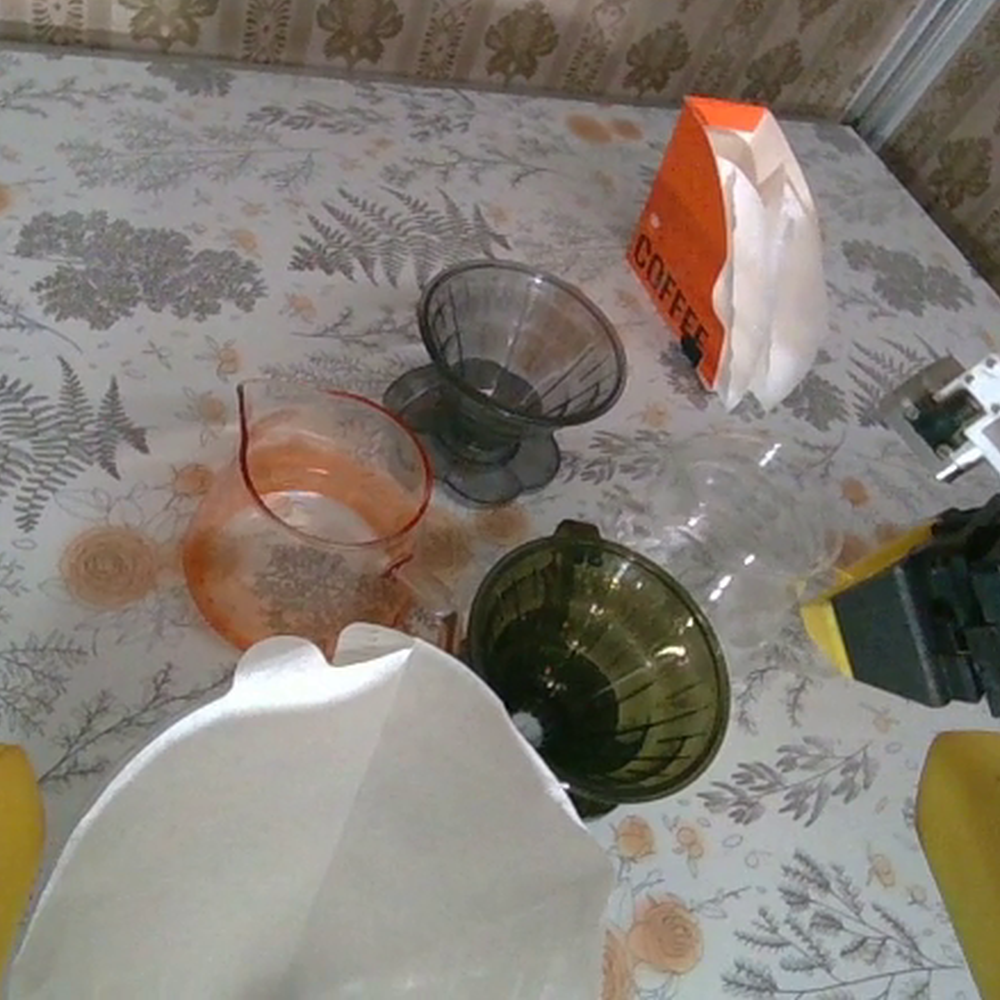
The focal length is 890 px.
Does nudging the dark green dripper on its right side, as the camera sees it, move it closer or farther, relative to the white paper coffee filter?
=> closer
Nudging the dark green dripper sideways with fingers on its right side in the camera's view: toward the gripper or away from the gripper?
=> toward the gripper
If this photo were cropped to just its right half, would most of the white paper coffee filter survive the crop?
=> no
